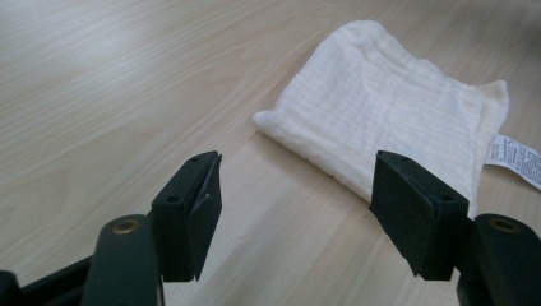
Along the optical axis, the spot at pixel (64, 72) is offset behind the spot at pixel (241, 249) by 50 mm.
Taking depth into account, the spot at pixel (479, 40) and the spot at pixel (324, 147) are 260 mm apart.
In this image, the depth of the spot at pixel (200, 247) is roughly 78 mm.
